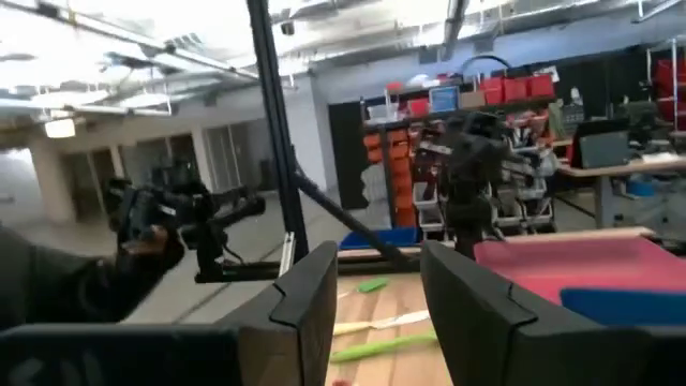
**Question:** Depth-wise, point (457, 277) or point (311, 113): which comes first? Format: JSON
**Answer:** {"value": "point (457, 277)"}

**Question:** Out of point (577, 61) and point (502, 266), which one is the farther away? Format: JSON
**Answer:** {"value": "point (577, 61)"}

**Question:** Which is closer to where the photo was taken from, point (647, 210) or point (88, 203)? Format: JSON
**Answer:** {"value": "point (647, 210)"}

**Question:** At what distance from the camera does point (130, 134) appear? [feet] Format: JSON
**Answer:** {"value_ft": 15.4}

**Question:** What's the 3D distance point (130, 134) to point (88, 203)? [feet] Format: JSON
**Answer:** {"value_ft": 3.5}

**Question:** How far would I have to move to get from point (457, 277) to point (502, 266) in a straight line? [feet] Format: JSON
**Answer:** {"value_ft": 2.0}

